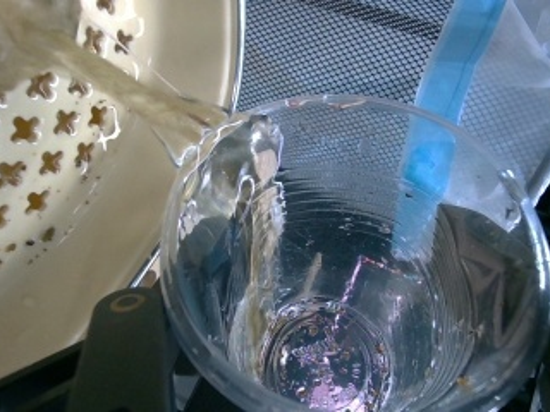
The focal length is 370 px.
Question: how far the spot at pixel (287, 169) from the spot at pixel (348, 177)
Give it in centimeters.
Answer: 2.4 centimeters.

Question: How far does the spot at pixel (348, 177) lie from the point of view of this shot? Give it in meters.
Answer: 0.142 meters.

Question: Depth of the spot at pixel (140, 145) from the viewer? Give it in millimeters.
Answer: 121 millimeters.

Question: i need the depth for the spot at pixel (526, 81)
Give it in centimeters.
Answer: 17.6 centimeters.

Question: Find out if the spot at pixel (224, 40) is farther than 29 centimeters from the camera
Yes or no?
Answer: No.

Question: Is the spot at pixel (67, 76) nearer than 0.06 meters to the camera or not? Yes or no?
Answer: No.

